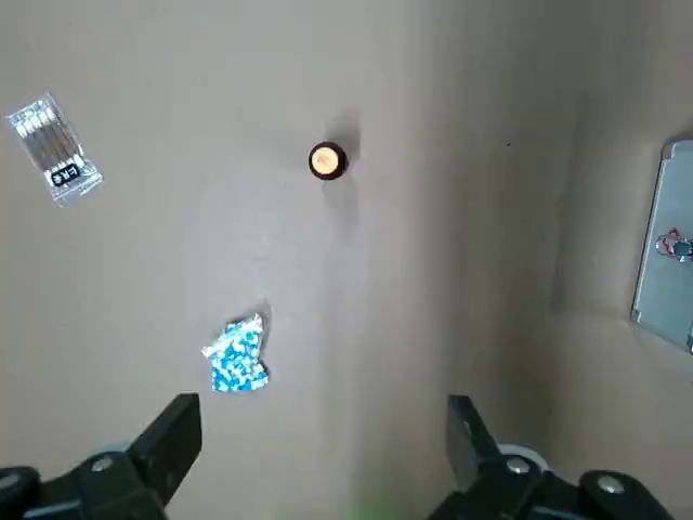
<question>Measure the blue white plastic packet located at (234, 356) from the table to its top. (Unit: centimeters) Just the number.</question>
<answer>2.2</answer>
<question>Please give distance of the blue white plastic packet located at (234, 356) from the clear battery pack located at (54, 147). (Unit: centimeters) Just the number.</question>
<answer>37.9</answer>
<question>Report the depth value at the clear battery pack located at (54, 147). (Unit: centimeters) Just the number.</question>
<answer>56.9</answer>
